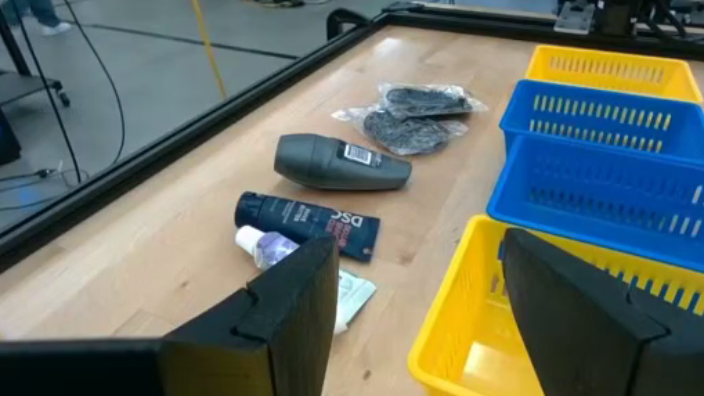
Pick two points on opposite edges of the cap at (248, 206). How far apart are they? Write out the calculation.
Actual size ≈ 2.4 cm
Edges: (243, 225), (253, 193)
Size in the image = √((253 - 243)² + (225 - 193)²) = 34 px
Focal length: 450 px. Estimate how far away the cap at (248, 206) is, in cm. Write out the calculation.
Distance from the camera = focal length × actual size / size in the image = 450 × 2.4 / 34 = 31.8 cm
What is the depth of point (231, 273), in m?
0.308
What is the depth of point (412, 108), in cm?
46.9
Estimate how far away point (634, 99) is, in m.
0.397
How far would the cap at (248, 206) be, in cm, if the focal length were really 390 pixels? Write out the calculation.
Distance from the camera = focal length × actual size / size in the image = 390 × 2.4 / 34 = 27.5 cm
